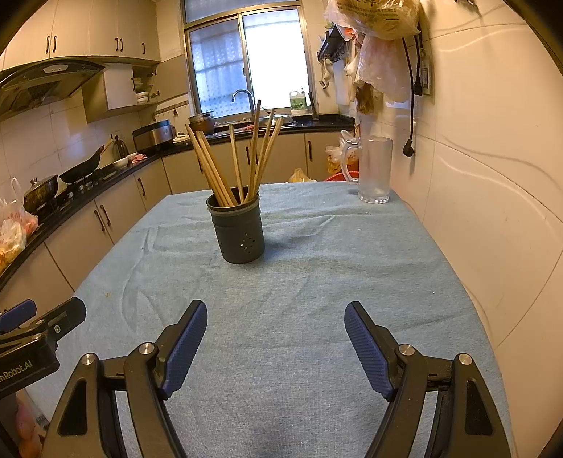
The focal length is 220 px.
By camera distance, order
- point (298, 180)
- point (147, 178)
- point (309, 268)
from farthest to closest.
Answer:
point (147, 178), point (298, 180), point (309, 268)

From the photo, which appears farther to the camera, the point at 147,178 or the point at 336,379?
the point at 147,178

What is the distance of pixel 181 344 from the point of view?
7.2 centimetres

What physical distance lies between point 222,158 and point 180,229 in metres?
1.162

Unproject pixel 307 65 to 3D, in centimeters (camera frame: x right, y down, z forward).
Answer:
(23.9, -144.9, 157.8)

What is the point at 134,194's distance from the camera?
1.197 metres

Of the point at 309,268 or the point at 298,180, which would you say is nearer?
the point at 309,268

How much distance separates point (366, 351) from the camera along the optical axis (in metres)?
0.080

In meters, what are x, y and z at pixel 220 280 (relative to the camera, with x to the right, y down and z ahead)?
(-0.090, 0.076, 0.315)

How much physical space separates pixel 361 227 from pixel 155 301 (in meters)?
0.376

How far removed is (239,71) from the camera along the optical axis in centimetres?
169.7

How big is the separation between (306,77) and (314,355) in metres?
2.118

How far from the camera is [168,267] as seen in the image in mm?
351

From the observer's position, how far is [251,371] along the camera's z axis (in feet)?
0.631

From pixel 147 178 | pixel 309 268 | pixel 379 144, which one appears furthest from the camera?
pixel 147 178

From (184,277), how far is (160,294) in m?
0.049

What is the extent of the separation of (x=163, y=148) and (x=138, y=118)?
79.6 cm

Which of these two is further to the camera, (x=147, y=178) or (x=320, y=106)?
(x=320, y=106)

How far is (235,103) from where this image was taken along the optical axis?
1.859m

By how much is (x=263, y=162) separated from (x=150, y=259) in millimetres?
282

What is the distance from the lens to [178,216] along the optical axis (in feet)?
1.716

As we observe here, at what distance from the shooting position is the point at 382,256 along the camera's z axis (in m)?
0.326

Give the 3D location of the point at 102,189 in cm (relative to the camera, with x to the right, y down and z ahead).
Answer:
(-97.4, -23.5, 91.2)
